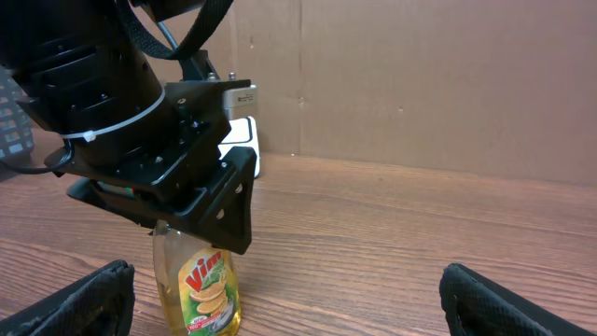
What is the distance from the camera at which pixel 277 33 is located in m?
0.566

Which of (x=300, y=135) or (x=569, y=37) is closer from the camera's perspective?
(x=569, y=37)

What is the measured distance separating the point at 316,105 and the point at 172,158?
0.472m

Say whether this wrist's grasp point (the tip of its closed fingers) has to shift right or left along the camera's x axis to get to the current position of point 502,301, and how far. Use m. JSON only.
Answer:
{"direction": "right", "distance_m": 0.048}

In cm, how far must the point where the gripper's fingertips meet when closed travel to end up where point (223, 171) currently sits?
10.2

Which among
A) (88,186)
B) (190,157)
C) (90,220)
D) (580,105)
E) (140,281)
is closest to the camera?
(190,157)

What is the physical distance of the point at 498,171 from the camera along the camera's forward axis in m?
0.562

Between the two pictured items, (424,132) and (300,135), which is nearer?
(424,132)

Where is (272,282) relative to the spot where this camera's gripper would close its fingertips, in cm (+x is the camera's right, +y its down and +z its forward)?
(-2.5, 9.4, 24.3)

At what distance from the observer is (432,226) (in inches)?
16.90

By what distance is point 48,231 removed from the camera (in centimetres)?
41.9

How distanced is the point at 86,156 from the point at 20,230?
0.390 metres

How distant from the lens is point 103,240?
1.314 feet

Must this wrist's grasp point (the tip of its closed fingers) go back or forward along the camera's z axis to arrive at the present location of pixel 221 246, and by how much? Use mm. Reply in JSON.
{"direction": "forward", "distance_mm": 101}

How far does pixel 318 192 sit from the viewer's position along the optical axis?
51.8 cm

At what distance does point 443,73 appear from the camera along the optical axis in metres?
0.518

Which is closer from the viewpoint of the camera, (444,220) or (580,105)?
(444,220)

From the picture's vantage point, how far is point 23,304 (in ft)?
1.013

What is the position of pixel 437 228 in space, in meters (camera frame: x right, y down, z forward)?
(0.200, 0.087, 0.427)

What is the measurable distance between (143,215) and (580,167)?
0.679 m

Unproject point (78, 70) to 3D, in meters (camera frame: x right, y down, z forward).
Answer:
(-0.095, -0.042, 0.131)

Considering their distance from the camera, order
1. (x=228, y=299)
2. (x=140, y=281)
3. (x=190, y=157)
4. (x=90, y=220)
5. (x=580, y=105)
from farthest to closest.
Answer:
(x=580, y=105), (x=90, y=220), (x=140, y=281), (x=228, y=299), (x=190, y=157)

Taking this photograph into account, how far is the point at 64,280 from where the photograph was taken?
33.7cm

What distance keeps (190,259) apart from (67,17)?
0.163 m

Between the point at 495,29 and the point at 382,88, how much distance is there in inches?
7.49

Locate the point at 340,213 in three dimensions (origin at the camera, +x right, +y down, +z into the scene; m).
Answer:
(0.069, 0.071, 0.461)

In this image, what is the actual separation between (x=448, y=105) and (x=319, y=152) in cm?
26.0
